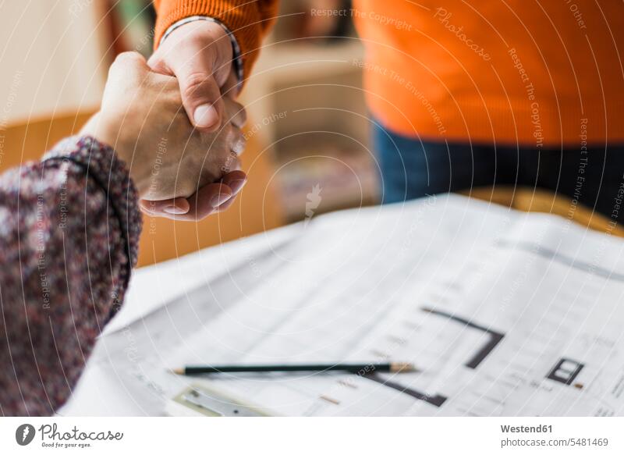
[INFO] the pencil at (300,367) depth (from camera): 68.1 centimeters
